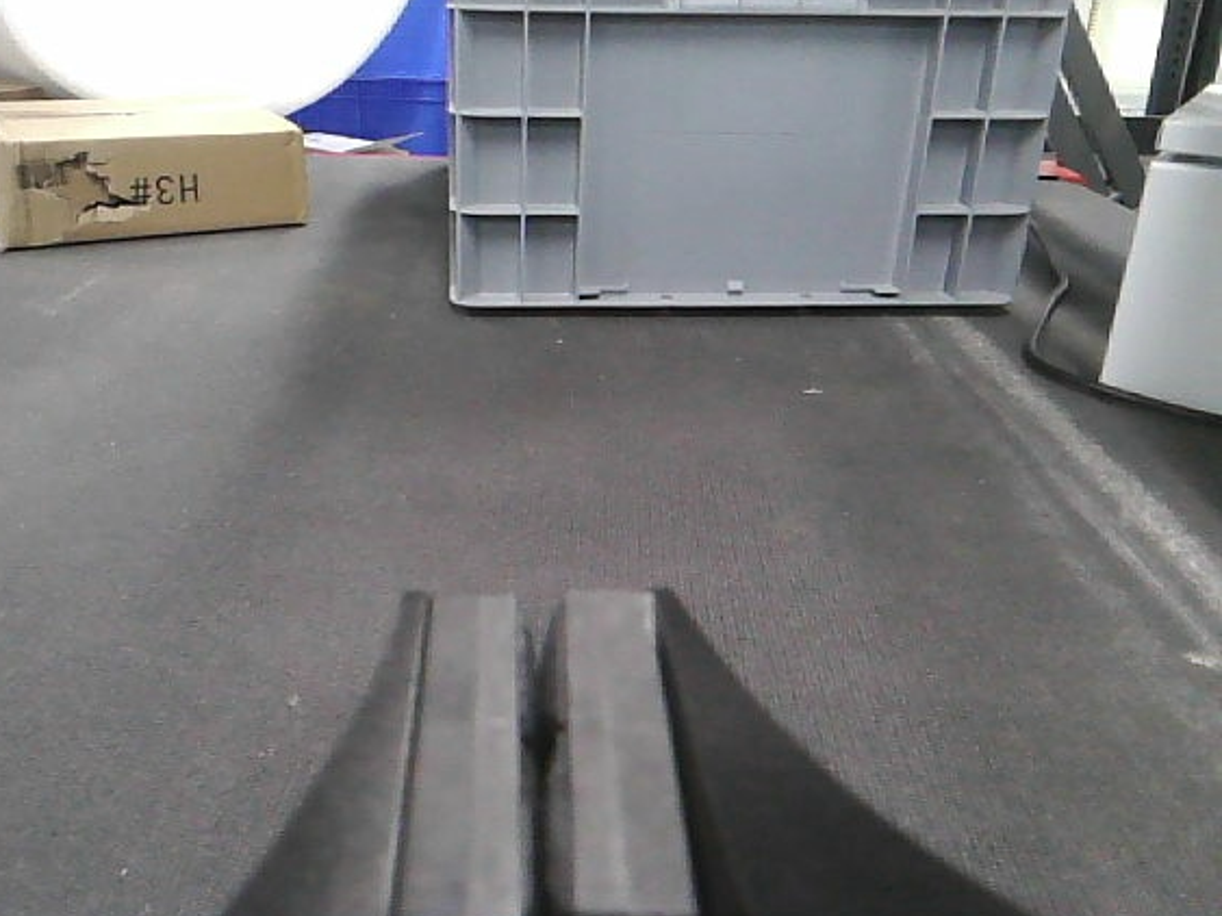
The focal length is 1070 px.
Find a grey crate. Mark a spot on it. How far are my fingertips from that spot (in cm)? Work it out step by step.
Where the fingertips would meet: at (526, 638), depth ≈ 12.0 cm
Grey crate: at (697, 131), depth ≈ 70.5 cm
Forward = object depth - fingertip depth = 70.5 - 12.0 = 58.5 cm
Right of the fingertips ≈ 11.3 cm
Down from the fingertips ≈ -18.8 cm
Total distance = √(forward² + right² + down²) = √(58.5² + 11.3² + (-18.8)²) = 62.5 cm
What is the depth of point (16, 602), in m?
0.412
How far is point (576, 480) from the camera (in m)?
0.514
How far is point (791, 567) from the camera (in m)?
0.441
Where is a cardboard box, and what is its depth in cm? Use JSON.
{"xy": [72, 170], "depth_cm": 87.4}
